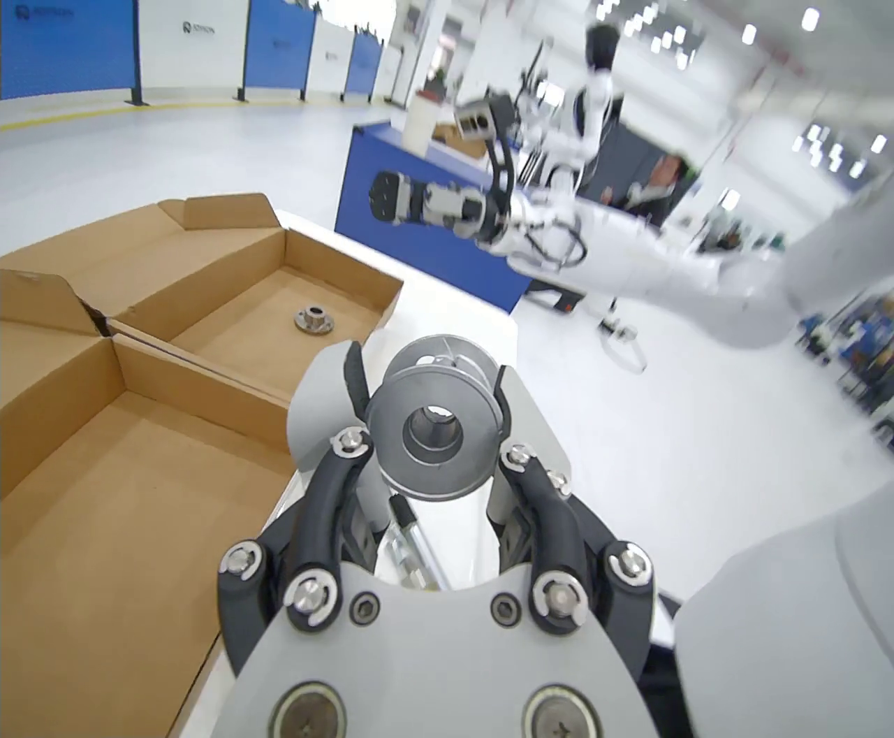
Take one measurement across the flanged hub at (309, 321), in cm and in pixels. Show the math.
True span ≈ 5.4 cm
Edge pixels: (295, 321), (333, 321)
Span in pixels = 333 - 295 = 38 px
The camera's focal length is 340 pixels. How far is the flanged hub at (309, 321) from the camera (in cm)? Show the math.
Depth = focal length × true span / span in pixels = 340 × 5.4 / 38 = 48.3 cm
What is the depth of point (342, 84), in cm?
436.1
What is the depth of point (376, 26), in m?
4.38
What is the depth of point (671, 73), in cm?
458.4
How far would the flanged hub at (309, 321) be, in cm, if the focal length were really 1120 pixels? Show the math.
Depth = focal length × true span / span in pixels = 1120 × 5.4 / 38 = 159.2 cm
